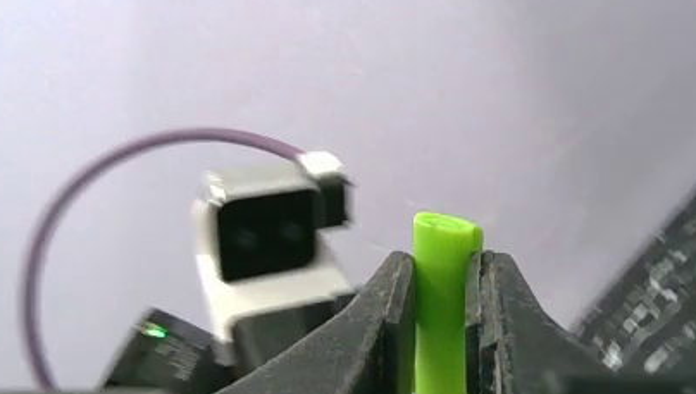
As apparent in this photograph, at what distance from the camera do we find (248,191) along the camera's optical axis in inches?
11.64

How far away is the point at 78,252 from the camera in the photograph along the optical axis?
75.2cm

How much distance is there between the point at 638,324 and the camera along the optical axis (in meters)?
0.674

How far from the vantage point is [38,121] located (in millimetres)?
729

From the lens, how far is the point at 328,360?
0.090m

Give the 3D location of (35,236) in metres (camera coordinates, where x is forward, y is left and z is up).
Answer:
(0.747, 0.280, -0.036)

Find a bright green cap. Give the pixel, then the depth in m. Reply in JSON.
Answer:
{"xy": [448, 250], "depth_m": 0.138}

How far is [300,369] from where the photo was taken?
3.50 inches

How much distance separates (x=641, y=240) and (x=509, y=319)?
2.391ft

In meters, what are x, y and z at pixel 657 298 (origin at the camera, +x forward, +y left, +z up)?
(0.676, -0.294, -0.098)

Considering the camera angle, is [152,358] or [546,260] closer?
[152,358]

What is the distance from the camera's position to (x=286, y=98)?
0.740 m

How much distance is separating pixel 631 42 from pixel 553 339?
0.737 m

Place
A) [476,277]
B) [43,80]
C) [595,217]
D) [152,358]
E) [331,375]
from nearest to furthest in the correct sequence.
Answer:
[331,375]
[476,277]
[152,358]
[43,80]
[595,217]

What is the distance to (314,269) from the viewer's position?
0.316 m

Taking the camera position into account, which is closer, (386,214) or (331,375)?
(331,375)

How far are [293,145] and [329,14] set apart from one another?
0.131 meters

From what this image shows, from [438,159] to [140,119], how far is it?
0.284 meters
